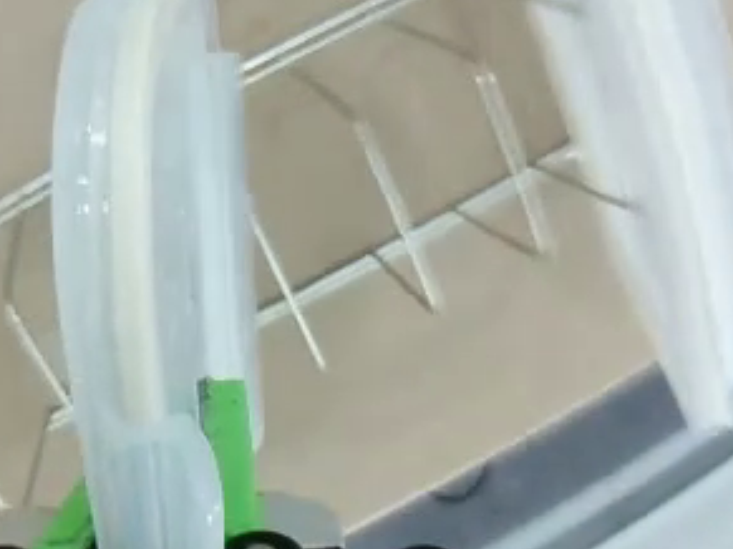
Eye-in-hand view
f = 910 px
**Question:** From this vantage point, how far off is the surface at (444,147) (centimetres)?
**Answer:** Estimated at 36.4 centimetres.

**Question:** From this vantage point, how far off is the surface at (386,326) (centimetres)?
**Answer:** Estimated at 38.6 centimetres.

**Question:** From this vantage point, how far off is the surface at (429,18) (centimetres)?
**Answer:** Estimated at 34.4 centimetres.

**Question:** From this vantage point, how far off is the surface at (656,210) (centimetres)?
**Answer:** Estimated at 23.0 centimetres.

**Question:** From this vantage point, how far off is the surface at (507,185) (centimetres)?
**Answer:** Estimated at 37.6 centimetres.

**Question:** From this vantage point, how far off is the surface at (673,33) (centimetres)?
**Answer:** Estimated at 19.4 centimetres.

